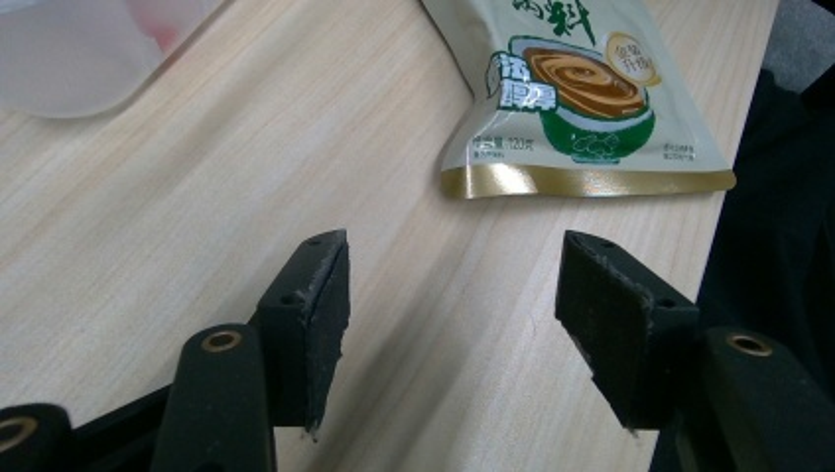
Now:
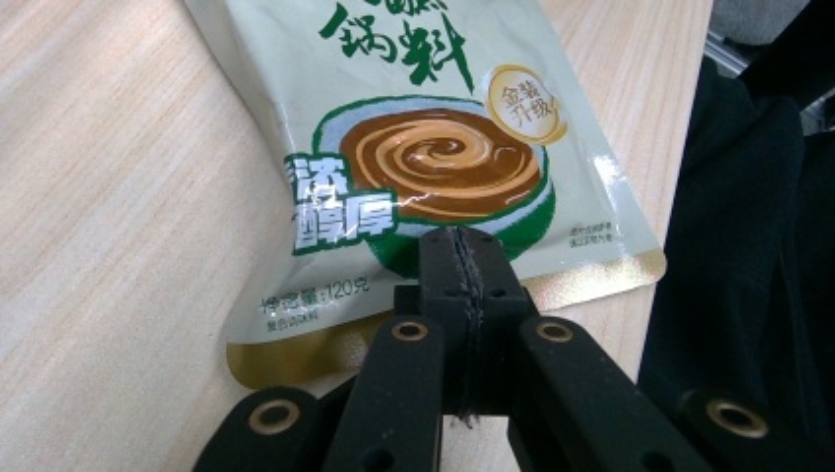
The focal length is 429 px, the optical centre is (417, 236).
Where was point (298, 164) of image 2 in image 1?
[502, 57]
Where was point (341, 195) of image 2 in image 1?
[526, 80]
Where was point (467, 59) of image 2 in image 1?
[591, 25]
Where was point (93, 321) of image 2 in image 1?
[350, 152]
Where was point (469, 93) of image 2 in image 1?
[592, 46]
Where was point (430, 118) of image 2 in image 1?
[570, 55]
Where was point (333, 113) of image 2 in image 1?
[515, 37]
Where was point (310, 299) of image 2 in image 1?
[498, 145]
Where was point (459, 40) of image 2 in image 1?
[585, 12]
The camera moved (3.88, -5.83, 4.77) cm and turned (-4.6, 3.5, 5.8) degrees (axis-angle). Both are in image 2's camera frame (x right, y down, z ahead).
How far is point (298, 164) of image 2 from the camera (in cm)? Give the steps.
In image 1: (502, 57)
Lens distortion: small
Without the rotation = (502, 57) rotated by (4.6, -3.5, -5.8) degrees = (457, 10)
Disparity in x = 457 - 298 = 159 px
Pixels from centre = 457 - 417 = 40 px
Depth = (focal length * move right - pixels from centre * move ahead) / disparity = (429 * 3.88 - 40 * 4.77) / 159 = (1664.52 - 190.8) / 159 = 1473.72 / 159 = 9.3 cm
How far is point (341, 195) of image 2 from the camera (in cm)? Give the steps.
In image 1: (526, 80)
Lens distortion: small
Without the rotation = (526, 80) rotated by (4.6, -3.5, -5.8) degrees = (483, 33)
Disparity in y = 33 - 195 = -162 px
Pixels from centre = 33 - 236 = -203 px
Depth = (focal length * move down - pixels from centre * move ahead) / disparity = (429 * (-5.83) - (-203) * 4.77) / (-162) = (-2501.07 - (-968.31)) / (-162) = -1532.76 / (-162) = 9.5 cm
